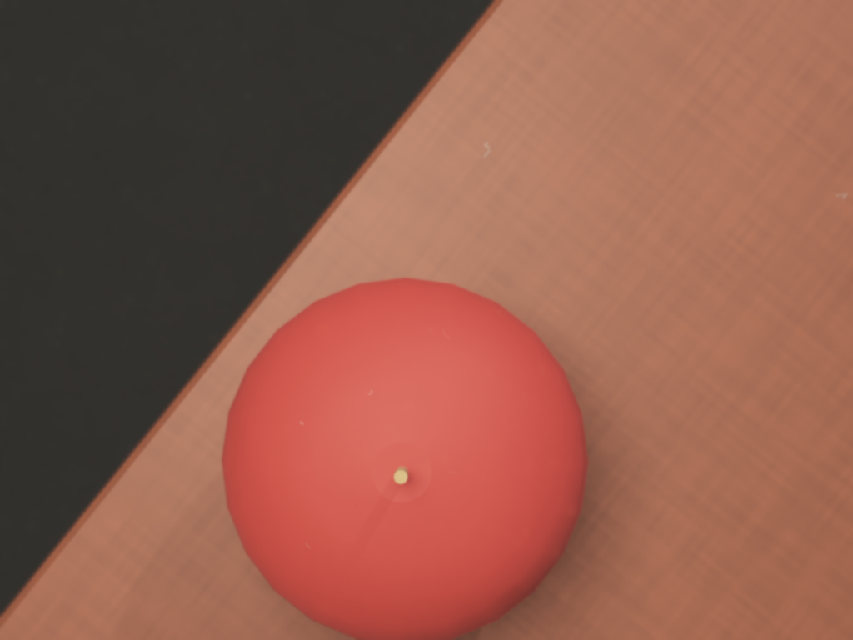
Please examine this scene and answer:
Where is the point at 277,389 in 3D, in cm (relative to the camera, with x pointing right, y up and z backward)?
(-3.0, -1.4, -25.8)

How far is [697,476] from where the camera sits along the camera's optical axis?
1.052 feet

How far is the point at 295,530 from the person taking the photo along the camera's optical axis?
25.2 cm

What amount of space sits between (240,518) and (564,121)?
5.23 inches

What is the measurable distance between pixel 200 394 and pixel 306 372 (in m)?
0.074

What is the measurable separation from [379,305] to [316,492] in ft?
0.136

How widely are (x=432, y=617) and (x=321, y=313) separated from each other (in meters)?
0.067

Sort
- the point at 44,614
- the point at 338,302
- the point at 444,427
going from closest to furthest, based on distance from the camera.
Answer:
the point at 444,427, the point at 338,302, the point at 44,614

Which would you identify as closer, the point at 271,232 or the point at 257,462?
the point at 257,462

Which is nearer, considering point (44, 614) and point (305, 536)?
point (305, 536)

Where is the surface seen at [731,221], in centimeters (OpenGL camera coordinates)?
(7.8, 2.5, -32.3)

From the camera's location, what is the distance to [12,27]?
3.790 feet

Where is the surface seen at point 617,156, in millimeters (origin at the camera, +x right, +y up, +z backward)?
(49, 42, -324)

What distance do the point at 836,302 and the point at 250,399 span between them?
15.5 centimetres

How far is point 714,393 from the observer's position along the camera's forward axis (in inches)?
12.65

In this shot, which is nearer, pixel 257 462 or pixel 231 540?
pixel 257 462

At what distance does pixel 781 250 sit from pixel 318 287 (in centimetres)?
11.9

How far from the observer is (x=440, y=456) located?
247 millimetres

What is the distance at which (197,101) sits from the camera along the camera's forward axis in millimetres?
1152

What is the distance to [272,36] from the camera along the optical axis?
1.155 metres

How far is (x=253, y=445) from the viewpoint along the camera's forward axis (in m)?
0.258

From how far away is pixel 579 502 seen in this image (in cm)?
27.1

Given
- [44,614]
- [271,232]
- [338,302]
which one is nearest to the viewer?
[338,302]
